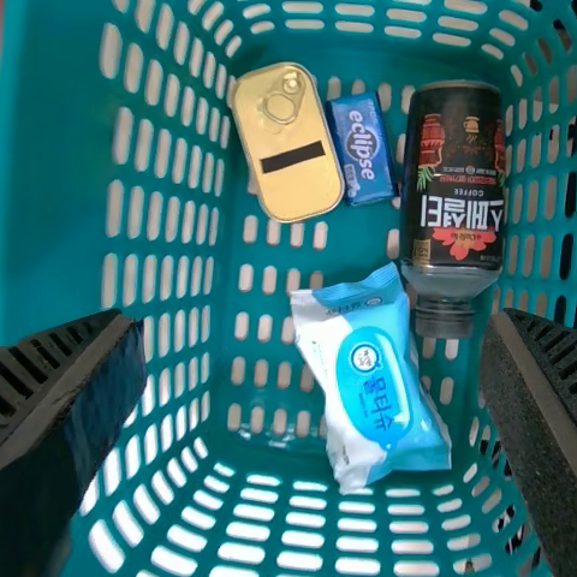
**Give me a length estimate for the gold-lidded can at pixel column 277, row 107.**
0.101 m

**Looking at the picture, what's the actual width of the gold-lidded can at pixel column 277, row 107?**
0.055 m

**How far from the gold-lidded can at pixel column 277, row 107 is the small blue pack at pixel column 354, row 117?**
0.056 m

